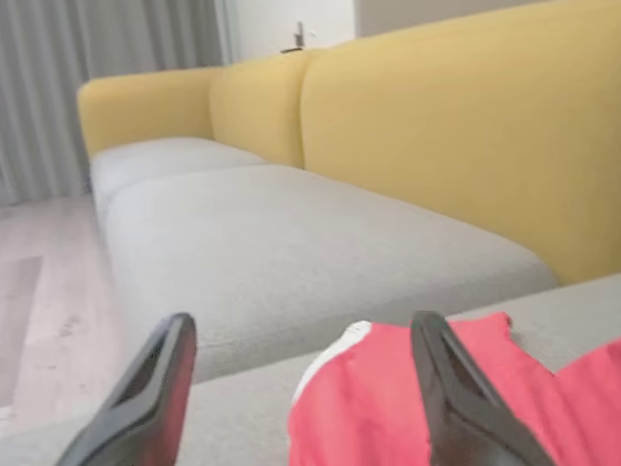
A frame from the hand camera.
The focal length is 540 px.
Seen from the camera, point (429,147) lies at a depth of 107.2 cm.
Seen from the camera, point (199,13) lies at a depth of 356.4 cm.
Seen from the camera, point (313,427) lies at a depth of 28.6 cm.
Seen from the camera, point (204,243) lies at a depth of 85.0 cm.
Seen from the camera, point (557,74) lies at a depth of 77.4 cm.
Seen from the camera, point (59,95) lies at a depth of 333.4 cm.
